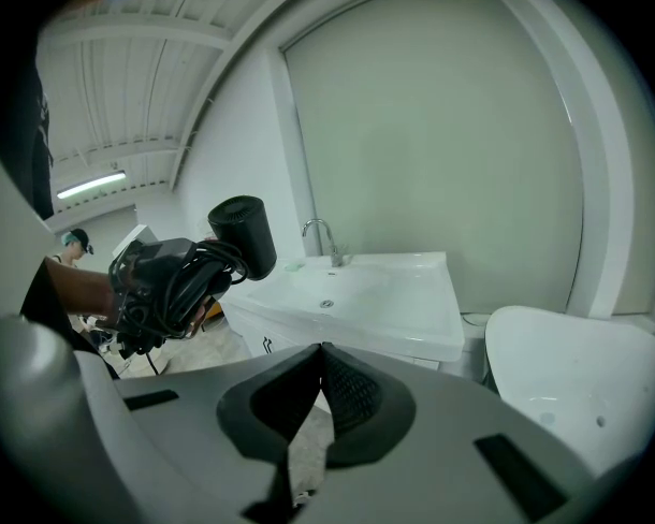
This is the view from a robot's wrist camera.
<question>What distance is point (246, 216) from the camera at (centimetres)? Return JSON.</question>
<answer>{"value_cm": 16.7}</answer>
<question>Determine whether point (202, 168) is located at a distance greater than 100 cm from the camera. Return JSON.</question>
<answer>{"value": true}</answer>
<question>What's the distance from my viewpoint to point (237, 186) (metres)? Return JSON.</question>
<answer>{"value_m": 1.155}</answer>
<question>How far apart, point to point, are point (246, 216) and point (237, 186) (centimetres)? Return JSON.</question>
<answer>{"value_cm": 130.7}</answer>
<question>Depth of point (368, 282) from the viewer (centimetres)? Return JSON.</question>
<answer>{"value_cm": 68.7}</answer>
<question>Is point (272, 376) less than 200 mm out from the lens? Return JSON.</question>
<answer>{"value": true}</answer>
